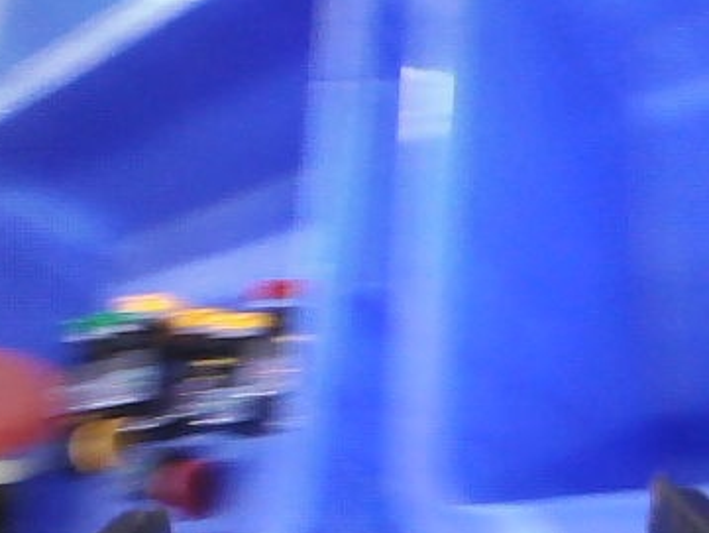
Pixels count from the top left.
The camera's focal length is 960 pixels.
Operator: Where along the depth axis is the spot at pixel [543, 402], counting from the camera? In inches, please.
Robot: 13.7
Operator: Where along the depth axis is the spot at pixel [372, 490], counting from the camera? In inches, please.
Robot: 14.0
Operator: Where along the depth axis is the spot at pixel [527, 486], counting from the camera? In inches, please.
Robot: 13.0
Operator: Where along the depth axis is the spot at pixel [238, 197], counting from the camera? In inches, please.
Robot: 28.5
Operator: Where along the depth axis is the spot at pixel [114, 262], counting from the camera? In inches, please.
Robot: 31.3
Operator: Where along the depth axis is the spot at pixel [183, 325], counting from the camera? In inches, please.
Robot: 26.1
